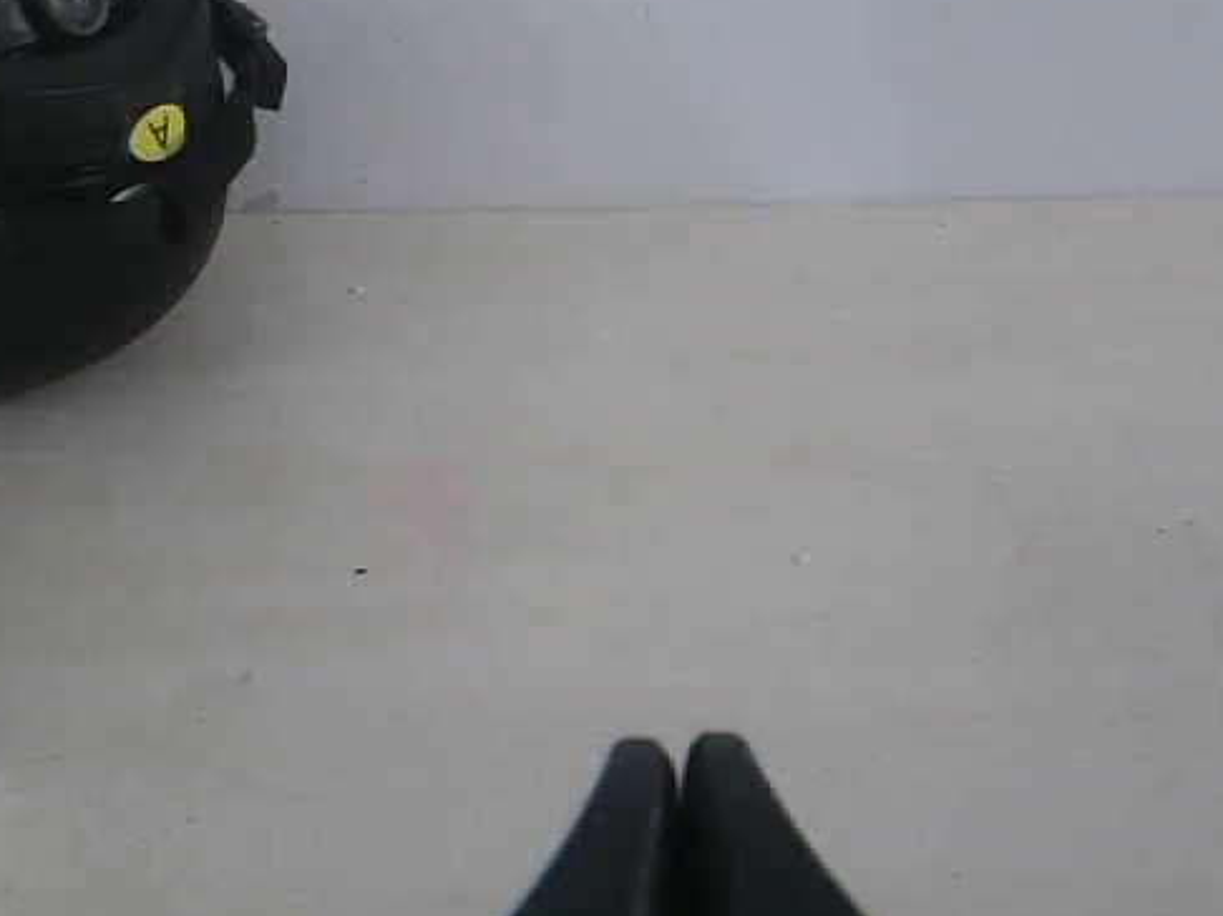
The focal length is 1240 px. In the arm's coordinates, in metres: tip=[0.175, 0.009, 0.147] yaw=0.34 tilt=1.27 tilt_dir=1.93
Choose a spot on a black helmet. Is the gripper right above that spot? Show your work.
Black helmet: pixel (36, 182)
Where the gripper would land: below the image
Gap right in the image: about -0.220 m
Gap up in the image: about 0.323 m
Image right, in the arm's axes = (cos(yaw), sin(yaw)) = (cos(0.34), sin(0.34)) = (0.943, 0.333)
Image up, in the arm's axes = (-sin(yaw), cos(yaw)) = (-0.333, 0.943)
Move = gap right * image right + gap up * image up = -0.220 * (0.943, 0.333) + 0.323 * (-0.333, 0.943) = (-0.315, 0.231) m
New position = tip + move = (0.175, 0.009) + (-0.315, 0.231) = (-0.140, 0.240) m
Length of the move = sqrt((-0.315)^2 + 0.231^2) = 0.391 m
Lined up (within 0.02 m)? 0.391 >= 0.02, so no
